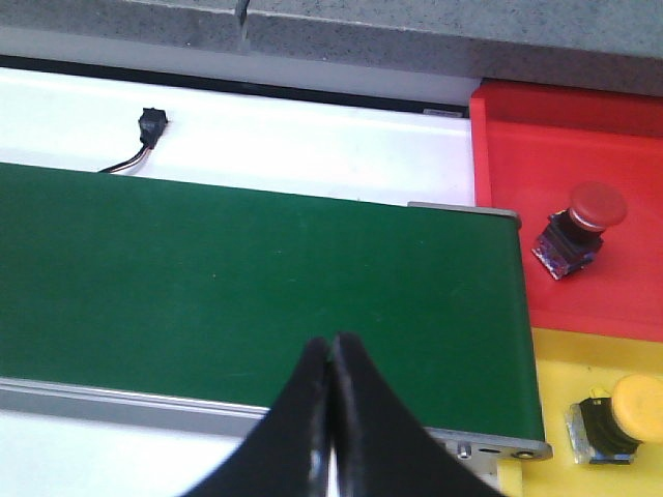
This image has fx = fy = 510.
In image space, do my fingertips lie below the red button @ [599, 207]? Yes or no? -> Yes.
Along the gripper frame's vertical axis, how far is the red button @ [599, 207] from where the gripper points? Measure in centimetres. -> Shift 3.0cm down.
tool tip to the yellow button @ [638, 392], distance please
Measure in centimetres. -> 23.5cm from the fingertips.
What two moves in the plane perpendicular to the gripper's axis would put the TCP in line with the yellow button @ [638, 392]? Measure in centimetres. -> Go 16.6cm right and 10.5cm down.
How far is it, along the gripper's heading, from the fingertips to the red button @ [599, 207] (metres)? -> Estimated 0.224m.
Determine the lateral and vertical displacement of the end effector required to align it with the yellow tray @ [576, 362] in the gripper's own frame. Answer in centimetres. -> Move 17.0cm right and 13.4cm down.
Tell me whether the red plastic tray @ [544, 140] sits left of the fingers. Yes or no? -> No.
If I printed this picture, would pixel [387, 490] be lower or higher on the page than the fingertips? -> In the picture, pixel [387, 490] appears lower than the fingertips.
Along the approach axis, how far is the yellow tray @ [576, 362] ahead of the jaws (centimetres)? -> 20.0cm in the pointing direction.
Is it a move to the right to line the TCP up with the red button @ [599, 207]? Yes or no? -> Yes.
